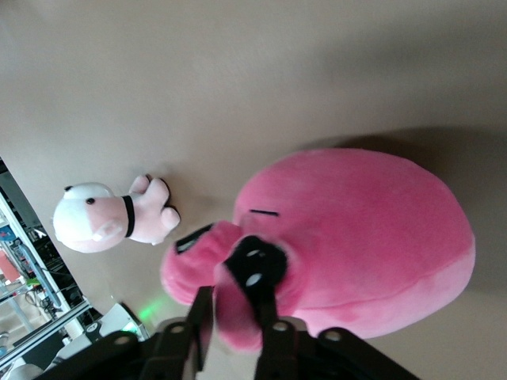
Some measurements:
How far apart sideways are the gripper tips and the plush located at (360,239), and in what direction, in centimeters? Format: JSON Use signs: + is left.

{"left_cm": -7.4}

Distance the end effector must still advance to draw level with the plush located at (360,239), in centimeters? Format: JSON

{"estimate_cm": 2.4}

